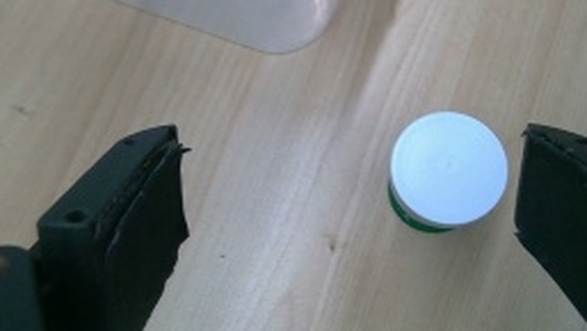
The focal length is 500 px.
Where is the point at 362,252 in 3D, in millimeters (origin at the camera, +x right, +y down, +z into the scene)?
(30, 38, 222)

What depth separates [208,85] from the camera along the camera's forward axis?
24.8 centimetres

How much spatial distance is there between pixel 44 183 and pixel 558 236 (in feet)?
0.781

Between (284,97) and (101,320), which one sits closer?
(101,320)

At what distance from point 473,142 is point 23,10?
0.253 m

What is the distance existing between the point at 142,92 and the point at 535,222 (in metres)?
0.206

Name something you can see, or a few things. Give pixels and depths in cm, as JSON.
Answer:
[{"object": "small white-capped jar", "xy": [448, 170], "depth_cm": 17.0}]

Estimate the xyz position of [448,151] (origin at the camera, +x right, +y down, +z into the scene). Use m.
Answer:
(0.054, -0.005, 0.171)

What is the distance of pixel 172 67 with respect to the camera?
0.254 m

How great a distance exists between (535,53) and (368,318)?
0.143 metres

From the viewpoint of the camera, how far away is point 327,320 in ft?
0.717

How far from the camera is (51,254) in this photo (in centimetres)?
6.7

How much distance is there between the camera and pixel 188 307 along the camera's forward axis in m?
0.229

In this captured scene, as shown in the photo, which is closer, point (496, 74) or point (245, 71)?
point (496, 74)

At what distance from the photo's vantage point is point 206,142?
0.243 m

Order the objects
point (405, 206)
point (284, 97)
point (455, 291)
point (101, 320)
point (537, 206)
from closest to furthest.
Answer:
point (101, 320)
point (537, 206)
point (405, 206)
point (455, 291)
point (284, 97)

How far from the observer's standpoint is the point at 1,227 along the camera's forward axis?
25.1 cm

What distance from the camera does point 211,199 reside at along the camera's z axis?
0.237 meters
